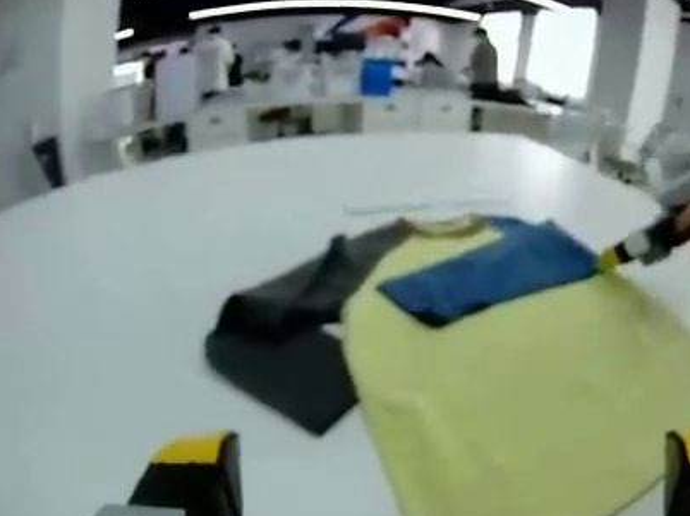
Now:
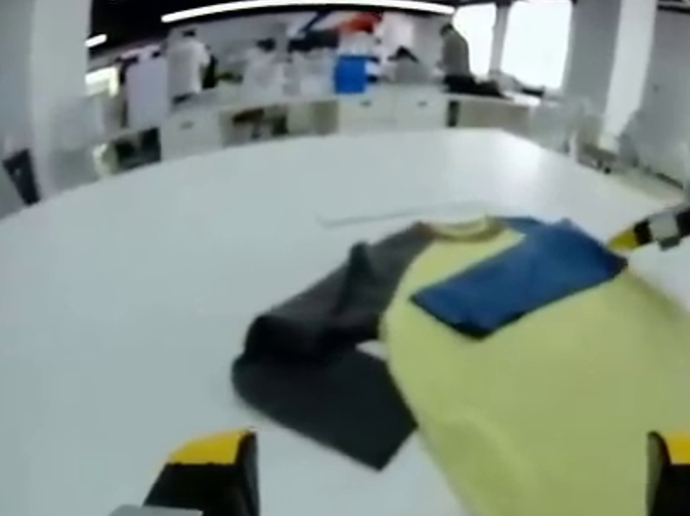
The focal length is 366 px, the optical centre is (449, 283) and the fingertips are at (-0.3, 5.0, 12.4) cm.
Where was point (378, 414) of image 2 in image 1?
[326, 388]
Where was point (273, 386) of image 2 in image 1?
[239, 357]
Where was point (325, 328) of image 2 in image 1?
[291, 309]
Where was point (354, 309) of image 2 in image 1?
[322, 293]
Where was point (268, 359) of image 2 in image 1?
[237, 333]
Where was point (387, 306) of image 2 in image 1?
[353, 292]
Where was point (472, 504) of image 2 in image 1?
[397, 481]
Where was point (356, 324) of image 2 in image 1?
[321, 307]
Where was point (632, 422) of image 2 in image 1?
[592, 418]
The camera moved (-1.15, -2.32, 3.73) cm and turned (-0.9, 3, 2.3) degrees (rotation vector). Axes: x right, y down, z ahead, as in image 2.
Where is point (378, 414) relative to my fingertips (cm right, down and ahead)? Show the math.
In image 1: (326, 388)
Lens distortion: too large to triangulate
Estimated depth ≈ 24.8 cm
Right of the camera ≈ -5.1 cm
Down from the camera ≈ 9.4 cm
From the fingertips = (right, down, depth) − fingertips = (-5.1, 9.4, 24.8) − (-0.3, 5.0, 12.4) = (-4.8, 4.4, 12.4) cm
Between the fingers? no
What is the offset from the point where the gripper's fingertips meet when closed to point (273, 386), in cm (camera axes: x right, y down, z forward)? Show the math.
In image 1: (239, 357)
Lens distortion: too large to triangulate
Estimated depth ≈ 24.9 cm
Right of the camera ≈ -13.4 cm
Down from the camera ≈ 7.9 cm
From the fingertips = (right, down, depth) − fingertips = (-13.4, 7.9, 24.9) − (-0.3, 5.0, 12.4) = (-13.1, 2.9, 12.5) cm
Between the fingers? no
